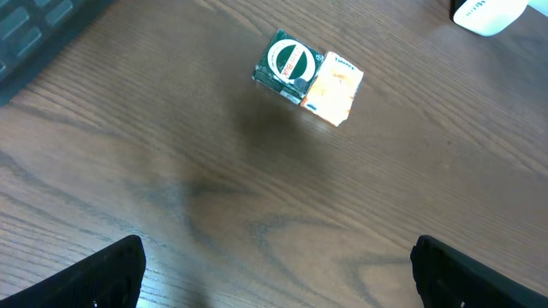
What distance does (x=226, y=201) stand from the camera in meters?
0.276

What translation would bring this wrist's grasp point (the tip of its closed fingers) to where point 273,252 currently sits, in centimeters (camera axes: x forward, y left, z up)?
(18.3, 0.1, -6.4)

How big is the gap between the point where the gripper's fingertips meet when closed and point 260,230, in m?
0.190

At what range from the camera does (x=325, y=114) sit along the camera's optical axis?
314 millimetres

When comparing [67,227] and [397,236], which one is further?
[397,236]

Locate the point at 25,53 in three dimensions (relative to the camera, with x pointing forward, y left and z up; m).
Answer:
(0.222, 0.202, 0.082)

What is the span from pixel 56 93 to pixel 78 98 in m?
0.018

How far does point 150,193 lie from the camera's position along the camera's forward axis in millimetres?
257

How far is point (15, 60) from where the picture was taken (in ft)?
0.714

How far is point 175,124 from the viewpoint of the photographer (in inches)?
11.01

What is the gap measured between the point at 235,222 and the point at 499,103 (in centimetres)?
45.2

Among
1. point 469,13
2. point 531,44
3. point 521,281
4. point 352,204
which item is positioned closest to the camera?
point 352,204

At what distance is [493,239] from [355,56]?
12.03 inches

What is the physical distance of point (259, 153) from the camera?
11.76 inches

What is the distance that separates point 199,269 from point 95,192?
0.116m

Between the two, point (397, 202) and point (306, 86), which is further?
point (397, 202)

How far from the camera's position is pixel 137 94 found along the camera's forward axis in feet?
0.904

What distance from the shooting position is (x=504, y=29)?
48.8cm

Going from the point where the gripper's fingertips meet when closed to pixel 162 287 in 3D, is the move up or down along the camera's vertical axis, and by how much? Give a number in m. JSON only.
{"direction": "down", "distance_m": 0.083}

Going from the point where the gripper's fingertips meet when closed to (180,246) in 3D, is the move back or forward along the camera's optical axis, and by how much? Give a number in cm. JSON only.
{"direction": "forward", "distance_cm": 15.9}

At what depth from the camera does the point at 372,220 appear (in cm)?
32.0

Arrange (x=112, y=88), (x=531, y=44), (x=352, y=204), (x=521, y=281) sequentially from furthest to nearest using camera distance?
(x=531, y=44) → (x=521, y=281) → (x=352, y=204) → (x=112, y=88)

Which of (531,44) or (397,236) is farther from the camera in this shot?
(531,44)

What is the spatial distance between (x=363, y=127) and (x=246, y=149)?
6.02 inches

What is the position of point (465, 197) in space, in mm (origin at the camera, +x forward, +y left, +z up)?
(369, -254, -57)

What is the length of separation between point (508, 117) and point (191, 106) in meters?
0.477

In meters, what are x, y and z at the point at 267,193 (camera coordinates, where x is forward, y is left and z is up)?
(0.291, 0.009, -0.041)
